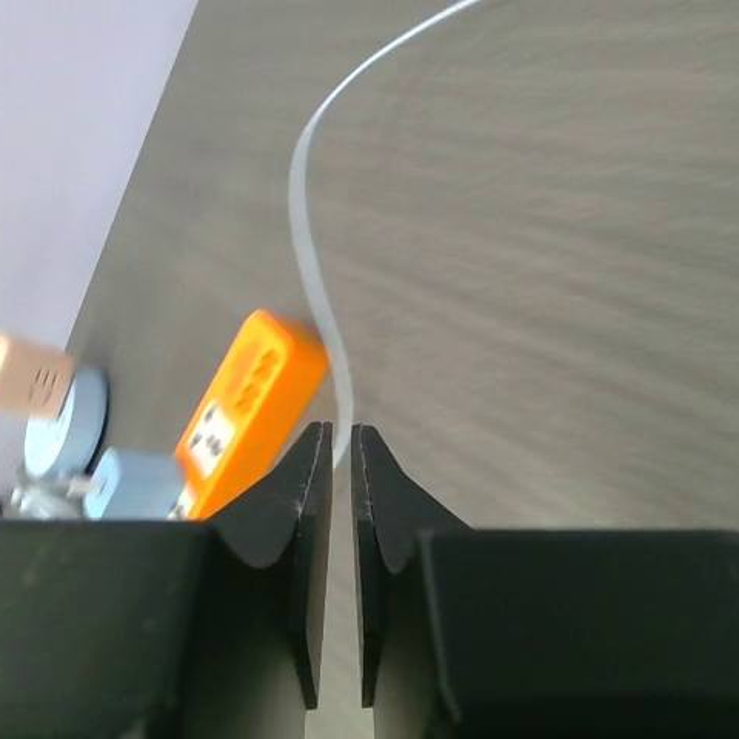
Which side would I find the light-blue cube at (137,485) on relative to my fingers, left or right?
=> left
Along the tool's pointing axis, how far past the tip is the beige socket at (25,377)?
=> approx. 216 mm
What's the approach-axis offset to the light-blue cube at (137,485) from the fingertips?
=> approx. 86 mm
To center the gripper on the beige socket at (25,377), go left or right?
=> left
